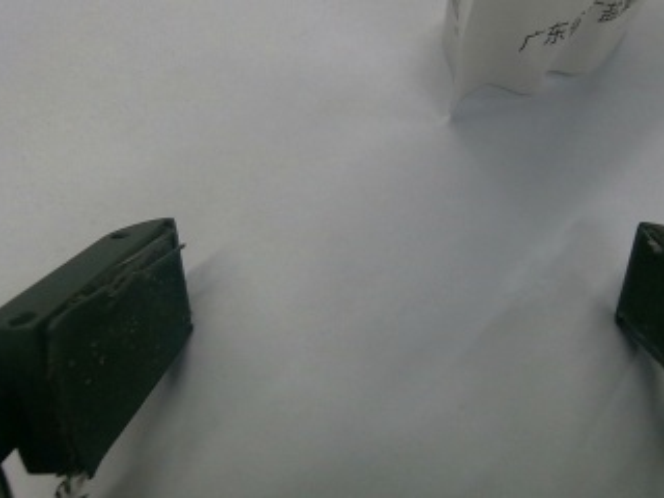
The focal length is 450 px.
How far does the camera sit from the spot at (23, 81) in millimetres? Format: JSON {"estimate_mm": 127}
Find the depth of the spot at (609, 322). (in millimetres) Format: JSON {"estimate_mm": 92}
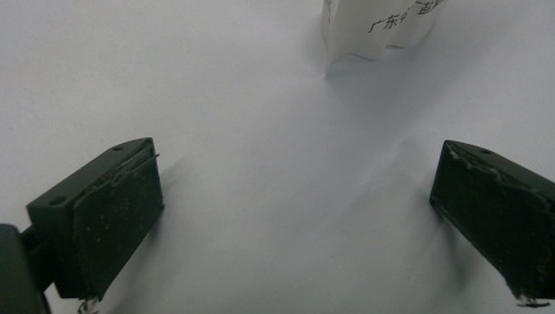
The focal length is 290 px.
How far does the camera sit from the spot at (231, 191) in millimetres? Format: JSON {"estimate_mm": 97}
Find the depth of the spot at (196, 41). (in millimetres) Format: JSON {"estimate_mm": 124}
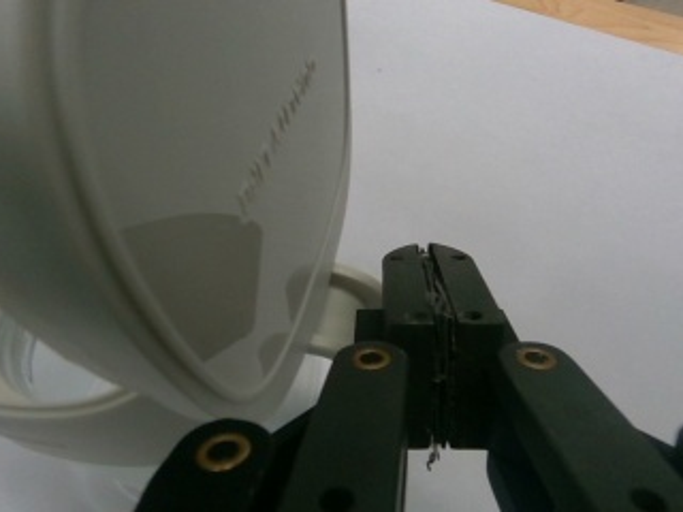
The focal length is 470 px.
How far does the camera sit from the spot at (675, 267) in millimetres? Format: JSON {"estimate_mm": 201}
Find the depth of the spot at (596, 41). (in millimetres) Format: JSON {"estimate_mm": 316}
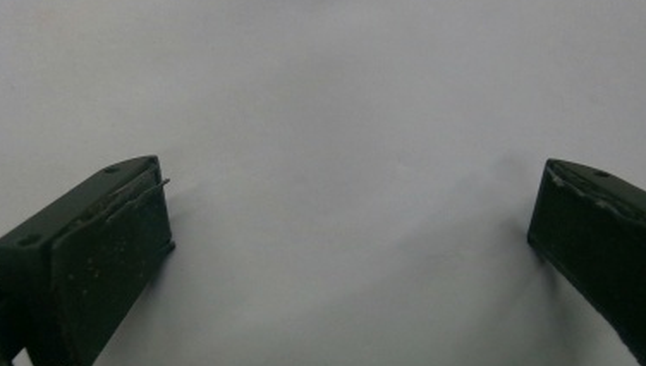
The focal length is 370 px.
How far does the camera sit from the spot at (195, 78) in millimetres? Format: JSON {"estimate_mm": 122}
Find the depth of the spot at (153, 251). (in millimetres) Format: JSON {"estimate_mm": 84}
